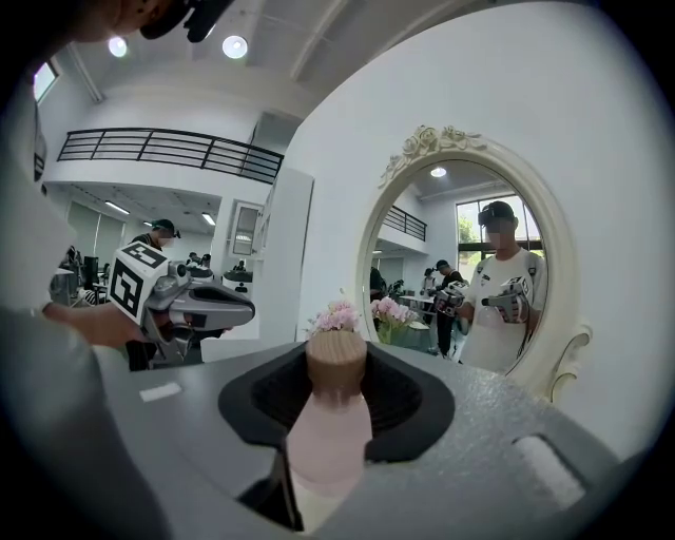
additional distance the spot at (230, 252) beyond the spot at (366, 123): 41.0 inches
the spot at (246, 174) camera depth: 108.5 inches
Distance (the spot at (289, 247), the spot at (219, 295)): 31.8 inches
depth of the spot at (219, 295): 7.9 inches
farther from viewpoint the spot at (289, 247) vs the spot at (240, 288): the spot at (240, 288)
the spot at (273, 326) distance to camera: 36.7 inches
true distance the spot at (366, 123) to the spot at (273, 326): 46.7 inches
